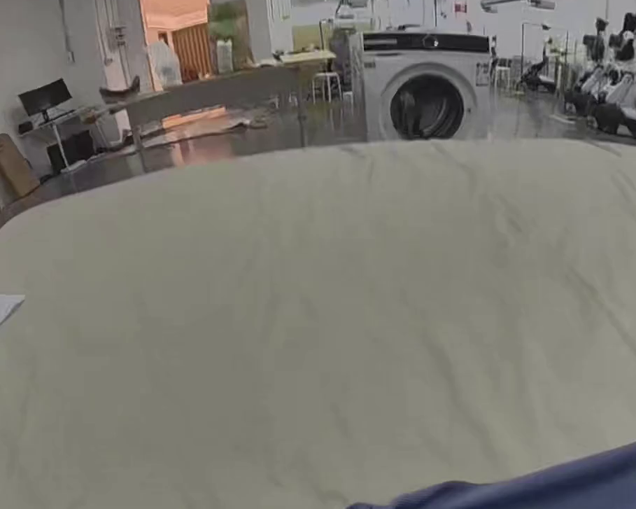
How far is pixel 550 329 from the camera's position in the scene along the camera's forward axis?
262mm

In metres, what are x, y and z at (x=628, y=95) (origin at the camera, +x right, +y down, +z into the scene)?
(3.615, -2.220, 3.678)

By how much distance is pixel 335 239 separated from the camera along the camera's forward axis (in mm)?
420

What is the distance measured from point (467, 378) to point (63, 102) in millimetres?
6152

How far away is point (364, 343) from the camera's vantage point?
273 millimetres

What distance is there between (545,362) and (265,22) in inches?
262.76

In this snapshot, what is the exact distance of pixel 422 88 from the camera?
1764 mm

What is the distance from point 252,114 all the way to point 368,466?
5.610 meters

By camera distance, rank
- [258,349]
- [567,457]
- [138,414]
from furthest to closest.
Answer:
[258,349], [138,414], [567,457]

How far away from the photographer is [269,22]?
18.711 ft

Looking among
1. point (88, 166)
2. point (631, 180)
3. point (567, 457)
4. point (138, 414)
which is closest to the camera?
point (567, 457)

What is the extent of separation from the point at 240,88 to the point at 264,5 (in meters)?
5.239

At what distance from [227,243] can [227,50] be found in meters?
1.326

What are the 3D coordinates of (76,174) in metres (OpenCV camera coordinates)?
(-3.105, -1.179, 4.585)

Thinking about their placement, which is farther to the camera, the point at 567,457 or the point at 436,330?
the point at 436,330

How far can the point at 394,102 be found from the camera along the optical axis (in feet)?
5.793

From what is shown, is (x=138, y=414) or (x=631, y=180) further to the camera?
(x=631, y=180)

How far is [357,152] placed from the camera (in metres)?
0.739

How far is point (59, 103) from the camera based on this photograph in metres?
4.574

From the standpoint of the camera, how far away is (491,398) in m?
0.215

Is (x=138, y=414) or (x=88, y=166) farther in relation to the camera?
(x=88, y=166)

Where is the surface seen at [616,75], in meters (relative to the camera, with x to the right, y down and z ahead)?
(3.422, -2.430, 3.668)

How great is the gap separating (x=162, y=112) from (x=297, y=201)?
50.98 inches
